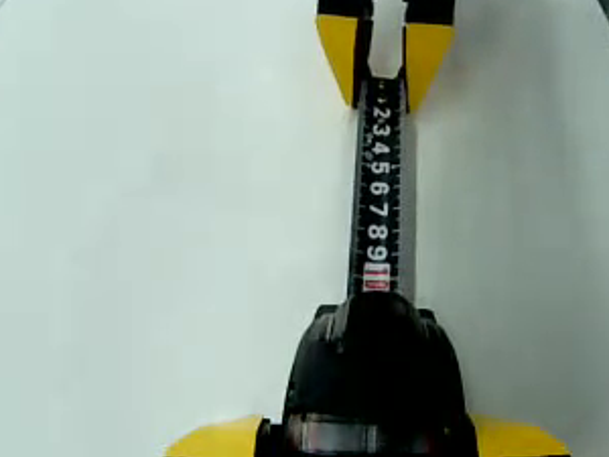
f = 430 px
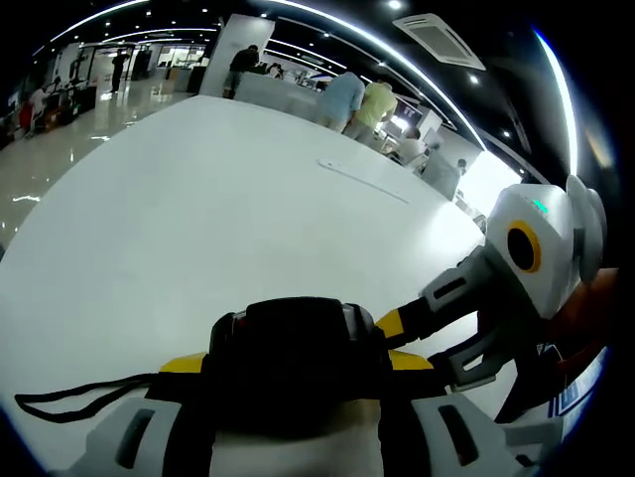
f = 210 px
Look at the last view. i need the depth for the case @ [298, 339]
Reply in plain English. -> Roughly 6.7 centimetres.
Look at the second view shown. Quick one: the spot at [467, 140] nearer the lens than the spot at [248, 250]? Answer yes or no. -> no
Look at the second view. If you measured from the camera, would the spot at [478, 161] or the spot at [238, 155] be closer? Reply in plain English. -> Should be the spot at [238, 155].
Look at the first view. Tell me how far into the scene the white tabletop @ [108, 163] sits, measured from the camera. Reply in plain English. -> The camera is 23.9 centimetres from the white tabletop @ [108, 163].
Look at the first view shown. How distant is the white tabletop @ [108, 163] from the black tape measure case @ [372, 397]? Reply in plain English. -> Estimated: 21.3 centimetres.
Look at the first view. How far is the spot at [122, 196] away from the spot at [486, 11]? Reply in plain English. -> Roughly 24.5 centimetres in a straight line.
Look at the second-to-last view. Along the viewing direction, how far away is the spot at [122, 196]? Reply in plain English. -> Roughly 22.8 centimetres from the viewpoint.
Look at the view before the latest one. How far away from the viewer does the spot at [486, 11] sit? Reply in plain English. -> 23.0 centimetres, roughly.
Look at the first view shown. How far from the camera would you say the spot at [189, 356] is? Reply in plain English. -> Around 18.7 centimetres.
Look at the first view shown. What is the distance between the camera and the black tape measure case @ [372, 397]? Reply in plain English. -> 9.1 centimetres.
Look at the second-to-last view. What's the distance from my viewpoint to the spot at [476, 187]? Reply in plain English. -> The depth is 18.9 centimetres.
